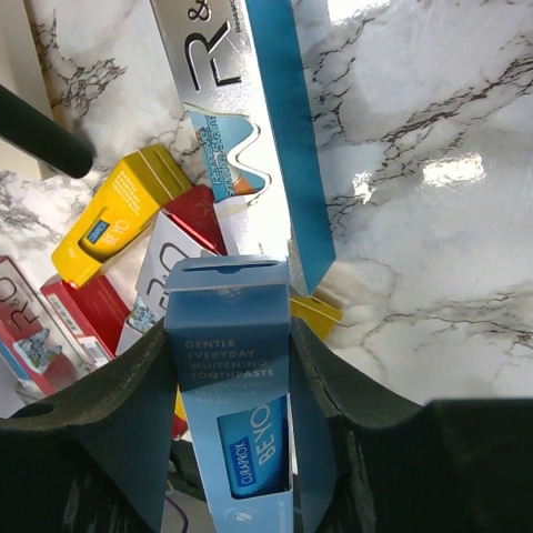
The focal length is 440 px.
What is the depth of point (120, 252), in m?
0.337
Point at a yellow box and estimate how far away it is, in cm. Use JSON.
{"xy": [146, 180], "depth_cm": 25.8}
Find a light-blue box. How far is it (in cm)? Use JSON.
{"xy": [232, 50], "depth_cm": 17.6}
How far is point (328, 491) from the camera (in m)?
0.065
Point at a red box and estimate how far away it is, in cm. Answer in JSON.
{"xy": [94, 313], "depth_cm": 38.5}
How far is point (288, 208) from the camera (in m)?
0.204
